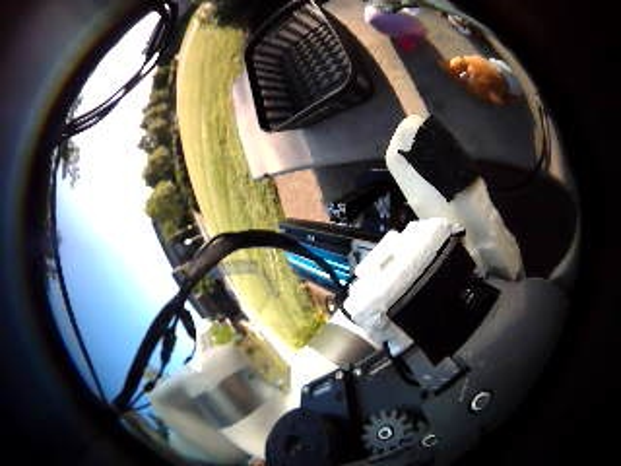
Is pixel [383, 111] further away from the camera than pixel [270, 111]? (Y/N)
N.
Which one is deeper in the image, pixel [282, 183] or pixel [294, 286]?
Pixel [294, 286].
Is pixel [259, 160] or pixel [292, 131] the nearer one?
Pixel [292, 131].
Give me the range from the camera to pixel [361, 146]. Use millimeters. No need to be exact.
Roughly 341 mm.
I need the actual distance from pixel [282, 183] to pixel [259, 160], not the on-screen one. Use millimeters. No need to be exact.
Roughly 824 mm.
